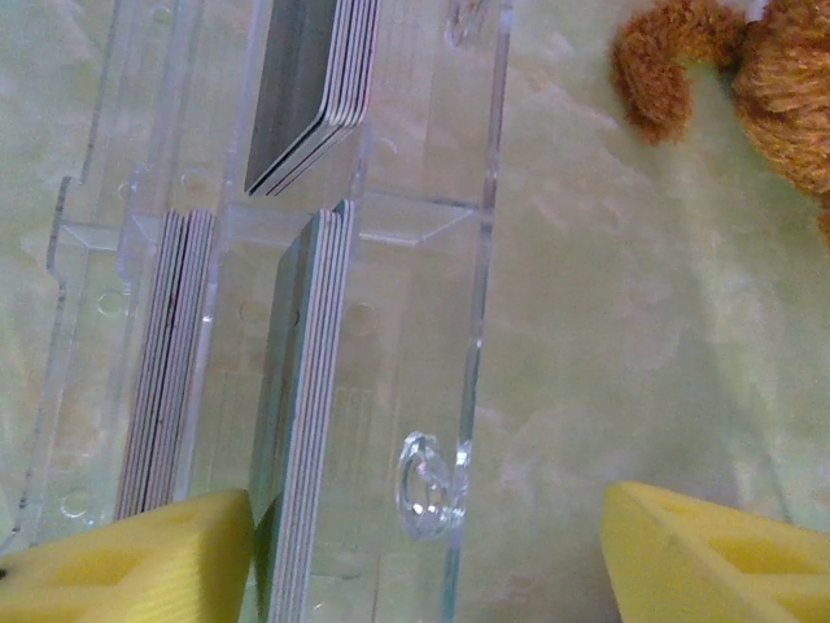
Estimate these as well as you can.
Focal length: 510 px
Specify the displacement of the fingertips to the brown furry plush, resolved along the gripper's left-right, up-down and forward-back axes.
I'd say 11.1 centimeters to the right, 8.0 centimeters up and 10.7 centimeters forward.
